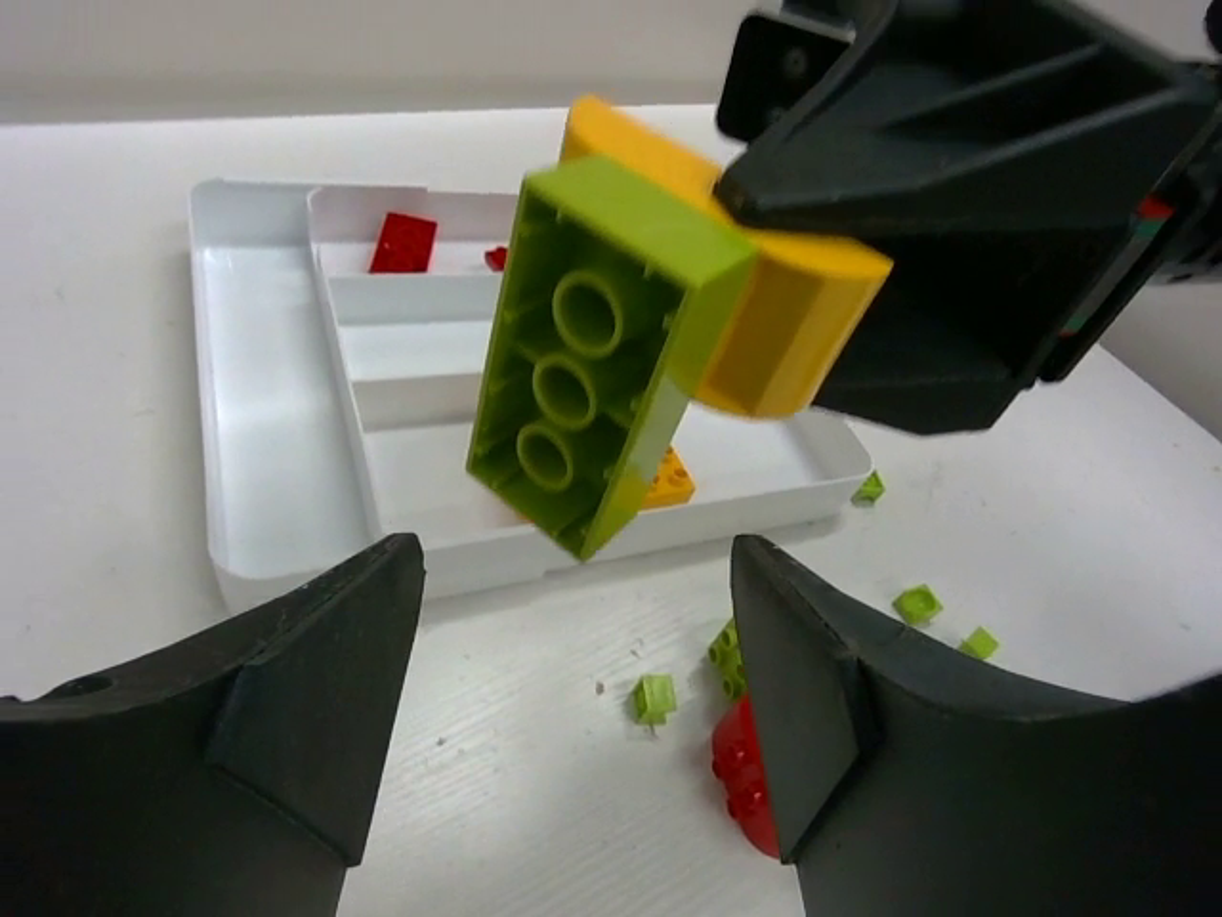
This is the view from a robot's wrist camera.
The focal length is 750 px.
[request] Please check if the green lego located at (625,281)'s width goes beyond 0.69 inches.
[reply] Yes
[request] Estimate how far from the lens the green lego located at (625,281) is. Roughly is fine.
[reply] Roughly 4 inches
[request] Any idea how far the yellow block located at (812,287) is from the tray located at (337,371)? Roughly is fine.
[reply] Roughly 12 inches
